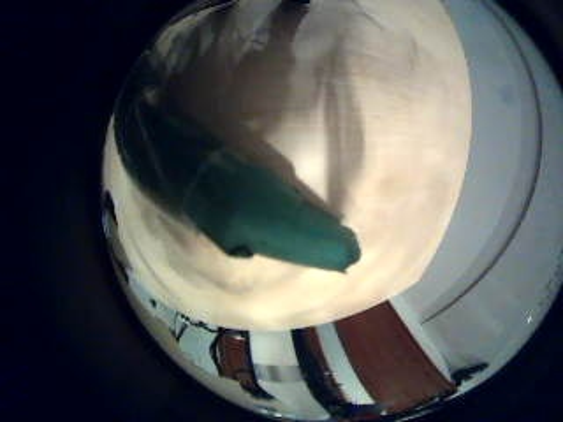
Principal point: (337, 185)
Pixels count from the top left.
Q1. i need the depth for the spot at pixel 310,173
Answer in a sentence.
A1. The camera is 2.5 inches from the spot at pixel 310,173.

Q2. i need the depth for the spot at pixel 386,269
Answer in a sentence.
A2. The camera is 5.4 inches from the spot at pixel 386,269.

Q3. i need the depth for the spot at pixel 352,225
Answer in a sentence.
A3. The camera is 3.4 inches from the spot at pixel 352,225.

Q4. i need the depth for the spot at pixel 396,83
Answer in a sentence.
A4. The camera is 2.4 inches from the spot at pixel 396,83.

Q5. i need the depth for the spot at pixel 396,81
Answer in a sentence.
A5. The camera is 2.4 inches from the spot at pixel 396,81.

